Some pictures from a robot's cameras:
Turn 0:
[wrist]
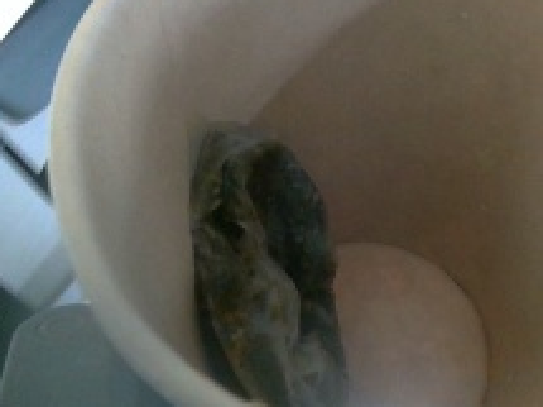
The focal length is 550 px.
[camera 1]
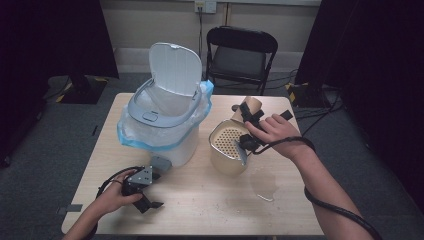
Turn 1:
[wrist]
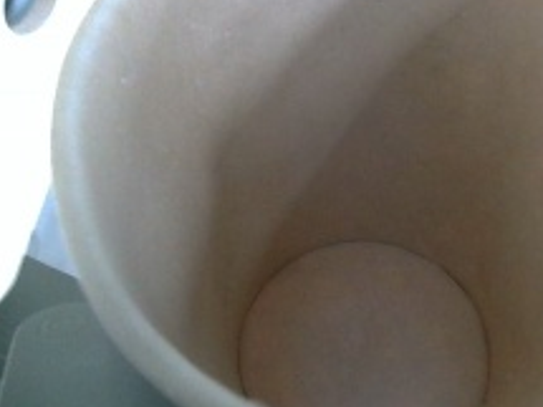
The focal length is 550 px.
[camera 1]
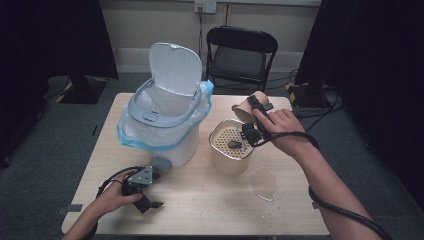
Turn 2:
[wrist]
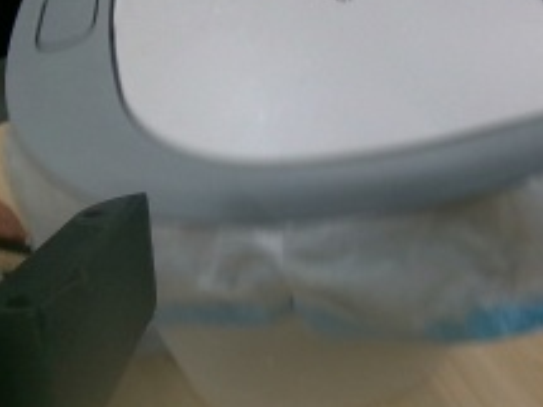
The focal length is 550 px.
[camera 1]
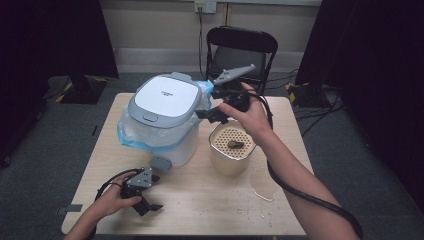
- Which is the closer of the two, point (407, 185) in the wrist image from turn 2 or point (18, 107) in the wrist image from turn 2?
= point (407, 185) in the wrist image from turn 2
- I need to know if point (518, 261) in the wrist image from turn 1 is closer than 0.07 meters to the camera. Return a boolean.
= False
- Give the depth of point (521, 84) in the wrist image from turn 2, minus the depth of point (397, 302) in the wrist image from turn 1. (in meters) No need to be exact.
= 0.02
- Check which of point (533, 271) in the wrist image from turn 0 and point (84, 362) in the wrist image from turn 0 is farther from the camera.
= point (533, 271) in the wrist image from turn 0
